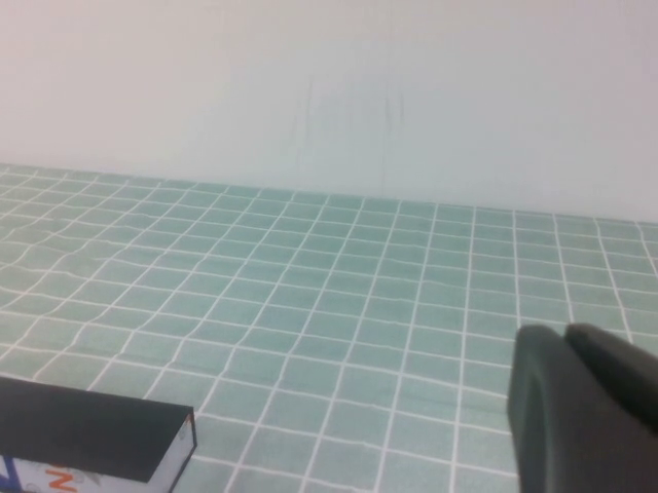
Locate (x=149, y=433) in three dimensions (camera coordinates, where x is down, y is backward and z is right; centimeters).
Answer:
(11.6, -41.9, -11.8)

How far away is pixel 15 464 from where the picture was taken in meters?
0.40

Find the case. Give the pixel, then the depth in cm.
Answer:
[94, 443], 40.7 cm

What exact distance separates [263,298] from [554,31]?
0.43 meters

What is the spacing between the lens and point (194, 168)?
2.861ft

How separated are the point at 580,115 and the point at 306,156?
33.7 centimetres

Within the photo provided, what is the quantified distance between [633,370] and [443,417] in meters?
0.42

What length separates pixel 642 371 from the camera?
0.310 feet

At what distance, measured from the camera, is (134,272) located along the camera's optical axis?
71.1 cm

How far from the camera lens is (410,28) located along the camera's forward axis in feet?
2.37

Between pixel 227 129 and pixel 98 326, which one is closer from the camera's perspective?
pixel 98 326

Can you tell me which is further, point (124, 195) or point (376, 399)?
point (124, 195)

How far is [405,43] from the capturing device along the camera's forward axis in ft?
2.41

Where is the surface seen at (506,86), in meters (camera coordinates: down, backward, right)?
(-0.203, -0.734, 0.210)

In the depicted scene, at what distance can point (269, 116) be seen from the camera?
813 mm

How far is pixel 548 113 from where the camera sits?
74.0 cm

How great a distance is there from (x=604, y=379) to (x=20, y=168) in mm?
1024

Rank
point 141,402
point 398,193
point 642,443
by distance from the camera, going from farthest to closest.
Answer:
point 398,193 > point 141,402 > point 642,443
